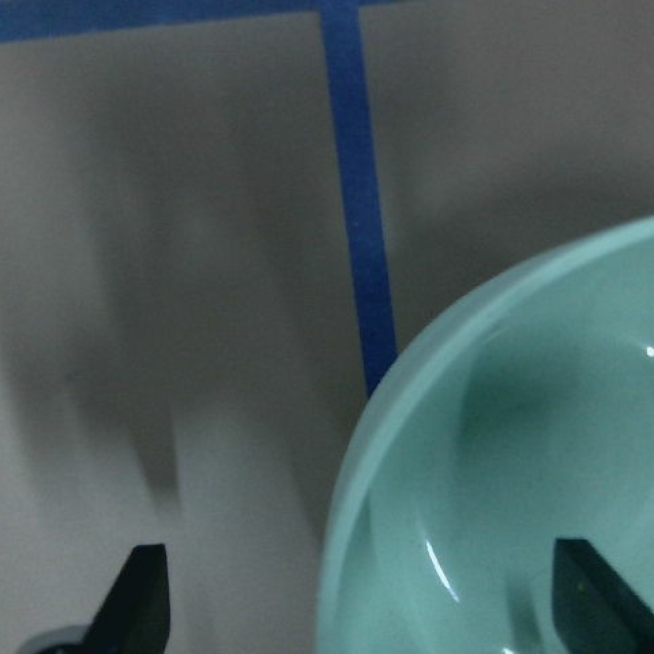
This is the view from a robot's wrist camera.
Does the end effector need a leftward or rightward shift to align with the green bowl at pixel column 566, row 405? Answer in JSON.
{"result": "right"}
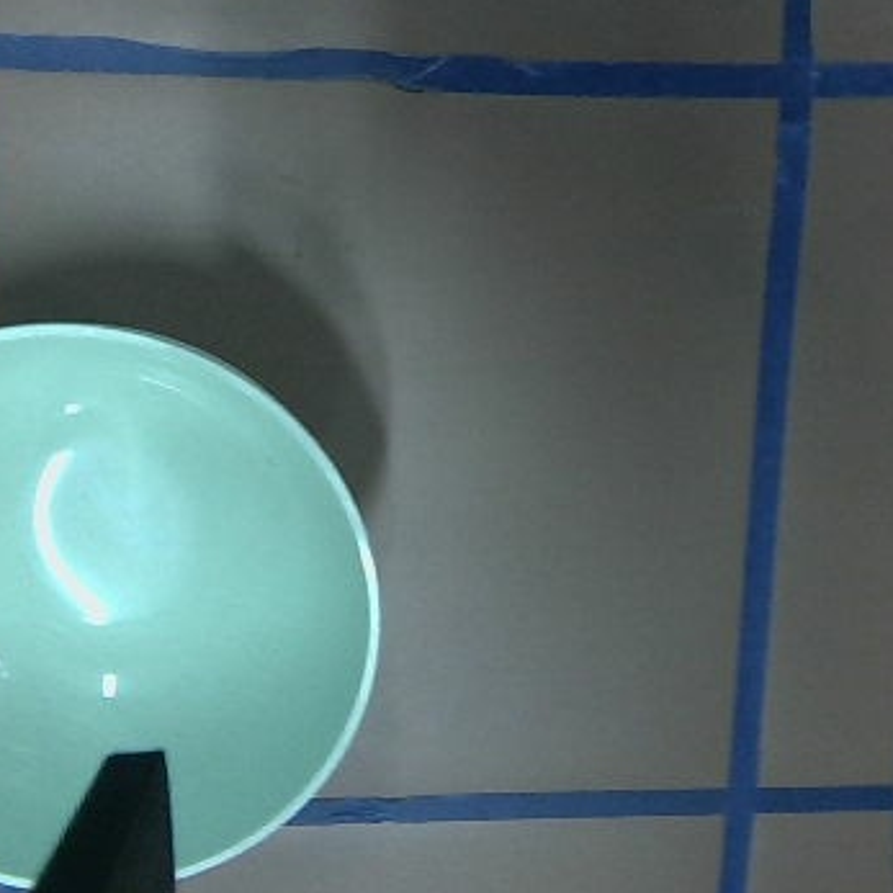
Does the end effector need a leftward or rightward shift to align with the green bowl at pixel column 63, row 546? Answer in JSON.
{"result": "left"}
